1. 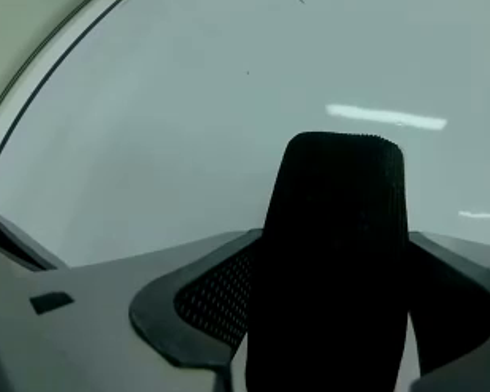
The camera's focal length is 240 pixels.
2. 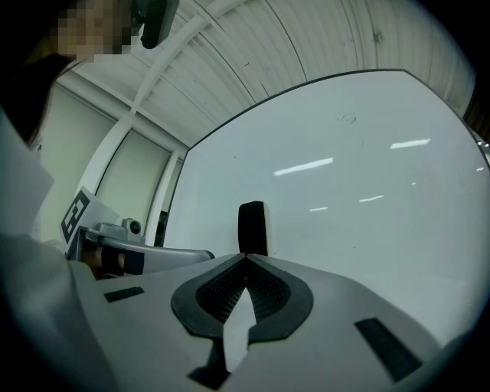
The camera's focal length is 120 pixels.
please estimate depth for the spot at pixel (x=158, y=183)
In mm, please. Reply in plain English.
1590 mm from the camera.
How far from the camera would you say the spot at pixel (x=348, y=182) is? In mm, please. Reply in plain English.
It's roughly 152 mm from the lens.
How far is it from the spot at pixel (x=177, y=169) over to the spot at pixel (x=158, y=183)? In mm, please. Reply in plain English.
It comes to 389 mm.
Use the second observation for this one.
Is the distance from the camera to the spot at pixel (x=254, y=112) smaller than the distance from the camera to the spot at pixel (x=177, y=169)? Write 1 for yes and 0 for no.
1
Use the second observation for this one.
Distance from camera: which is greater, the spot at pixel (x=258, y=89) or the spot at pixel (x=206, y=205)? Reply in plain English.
I think the spot at pixel (x=258, y=89).
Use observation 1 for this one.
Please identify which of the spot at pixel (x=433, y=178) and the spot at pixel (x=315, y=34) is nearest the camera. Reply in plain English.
The spot at pixel (x=433, y=178) is in front.
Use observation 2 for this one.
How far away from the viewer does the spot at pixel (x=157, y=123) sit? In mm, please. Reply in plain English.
Looks like 1277 mm.
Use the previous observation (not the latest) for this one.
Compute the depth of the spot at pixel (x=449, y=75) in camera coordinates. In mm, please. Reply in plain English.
113 mm or so.
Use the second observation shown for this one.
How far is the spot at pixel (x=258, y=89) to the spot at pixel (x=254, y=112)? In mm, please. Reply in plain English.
Best guess: 1049 mm.
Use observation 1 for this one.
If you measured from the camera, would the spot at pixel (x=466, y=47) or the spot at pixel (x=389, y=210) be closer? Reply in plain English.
Should be the spot at pixel (x=389, y=210).
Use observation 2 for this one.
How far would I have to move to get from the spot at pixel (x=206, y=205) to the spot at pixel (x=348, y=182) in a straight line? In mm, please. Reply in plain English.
349 mm or so.
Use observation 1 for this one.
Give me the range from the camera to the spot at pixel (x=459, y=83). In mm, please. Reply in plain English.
109 mm.
